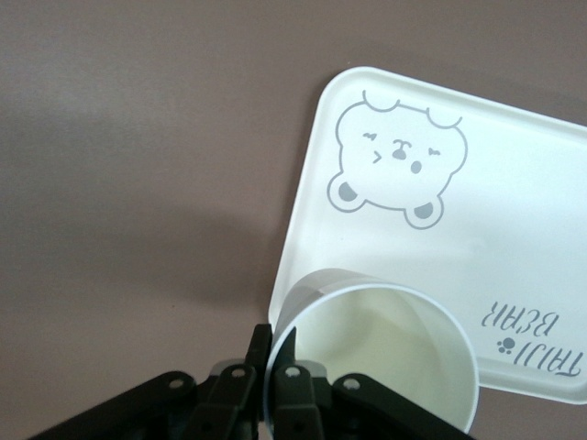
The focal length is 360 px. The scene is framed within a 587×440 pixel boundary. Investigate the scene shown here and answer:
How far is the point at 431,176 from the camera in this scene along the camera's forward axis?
271 millimetres

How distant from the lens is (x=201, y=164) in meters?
0.26

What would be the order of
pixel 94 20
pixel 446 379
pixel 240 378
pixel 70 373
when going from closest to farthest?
pixel 240 378 < pixel 446 379 < pixel 94 20 < pixel 70 373

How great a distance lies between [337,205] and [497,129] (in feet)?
0.44

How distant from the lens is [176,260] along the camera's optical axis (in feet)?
0.91

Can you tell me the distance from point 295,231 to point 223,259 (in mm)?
61

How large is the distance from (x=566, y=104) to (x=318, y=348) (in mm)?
263

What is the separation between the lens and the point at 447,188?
0.897 feet

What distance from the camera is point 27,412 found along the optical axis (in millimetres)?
293

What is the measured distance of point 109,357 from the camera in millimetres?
288

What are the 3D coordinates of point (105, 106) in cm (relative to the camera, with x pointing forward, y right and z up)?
(25.3, -13.7, 8.4)

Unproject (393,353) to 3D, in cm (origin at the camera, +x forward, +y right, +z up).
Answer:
(18.4, 5.0, -6.7)

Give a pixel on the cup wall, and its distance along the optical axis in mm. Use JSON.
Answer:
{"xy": [376, 352], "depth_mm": 192}

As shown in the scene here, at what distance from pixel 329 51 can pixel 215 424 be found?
0.25 meters

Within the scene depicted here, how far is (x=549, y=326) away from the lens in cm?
30.1

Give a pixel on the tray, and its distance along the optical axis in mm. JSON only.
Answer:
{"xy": [514, 229], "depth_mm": 283}

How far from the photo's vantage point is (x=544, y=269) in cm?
29.1

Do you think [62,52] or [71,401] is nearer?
[62,52]

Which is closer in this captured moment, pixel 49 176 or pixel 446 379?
pixel 446 379
